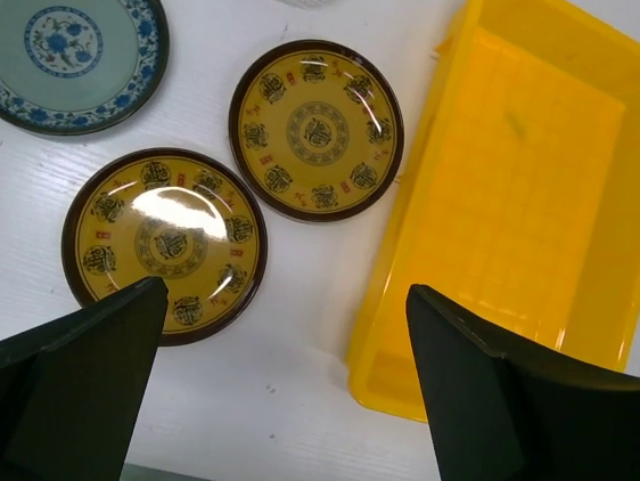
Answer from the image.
**right shift needed to reach the blue-patterned plate seen at (54, 42)? Answer yes or no.**
No

**Say the depth of the blue-patterned plate seen at (54, 42). Answer in cm. A rough figure will do.**
Approximately 33 cm

